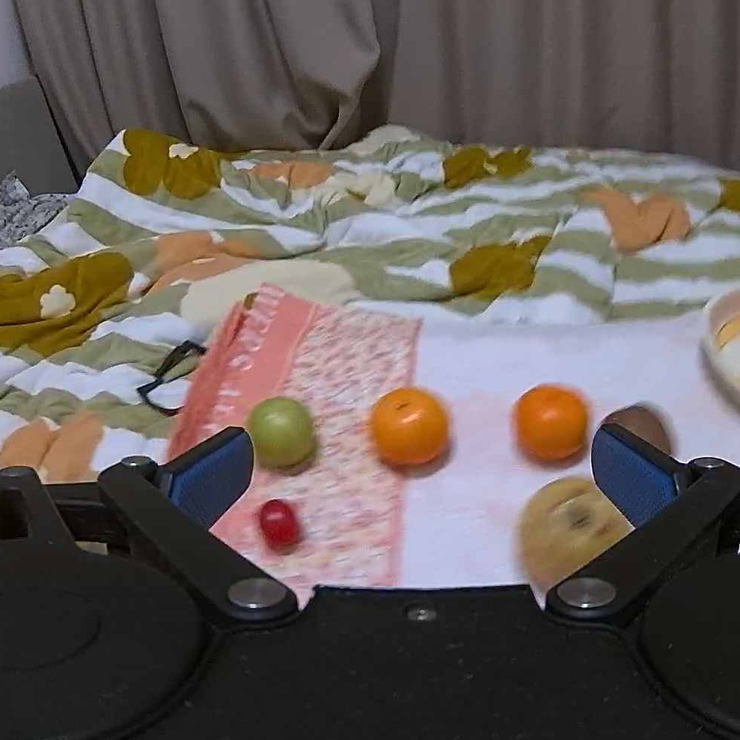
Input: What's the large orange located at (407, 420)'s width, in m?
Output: 0.05 m
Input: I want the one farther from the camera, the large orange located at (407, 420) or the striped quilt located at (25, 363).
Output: The striped quilt
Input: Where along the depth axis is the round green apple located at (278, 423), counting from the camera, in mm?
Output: 380 mm
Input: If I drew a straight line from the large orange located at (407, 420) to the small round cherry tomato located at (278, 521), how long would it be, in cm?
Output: 11 cm
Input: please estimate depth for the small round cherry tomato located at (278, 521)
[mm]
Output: 332 mm
